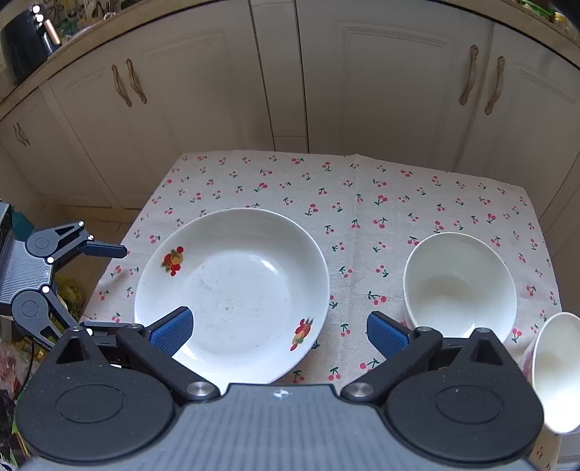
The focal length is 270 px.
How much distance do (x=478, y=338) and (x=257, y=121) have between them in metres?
0.647

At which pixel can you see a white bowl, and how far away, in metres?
(460, 286), 0.217 metres

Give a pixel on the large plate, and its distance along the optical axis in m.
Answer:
[232, 290], 0.263 m

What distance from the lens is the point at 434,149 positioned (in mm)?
539

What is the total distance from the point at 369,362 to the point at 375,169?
24.3cm

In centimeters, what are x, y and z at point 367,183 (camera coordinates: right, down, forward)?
(10.9, -8.1, 32.0)

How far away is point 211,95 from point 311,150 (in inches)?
11.30

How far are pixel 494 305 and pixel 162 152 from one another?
871 millimetres

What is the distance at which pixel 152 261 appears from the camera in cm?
25.6

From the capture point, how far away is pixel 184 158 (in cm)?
41.1

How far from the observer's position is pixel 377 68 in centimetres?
42.6

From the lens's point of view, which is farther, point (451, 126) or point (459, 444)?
point (451, 126)

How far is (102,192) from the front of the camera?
1.003 metres

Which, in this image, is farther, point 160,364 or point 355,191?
point 355,191

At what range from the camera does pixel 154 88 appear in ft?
1.832

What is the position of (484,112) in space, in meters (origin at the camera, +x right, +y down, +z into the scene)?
(0.442, -0.295, 0.404)

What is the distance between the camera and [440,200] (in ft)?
0.956

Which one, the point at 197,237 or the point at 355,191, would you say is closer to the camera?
the point at 197,237

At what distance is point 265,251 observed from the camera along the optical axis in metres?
0.276
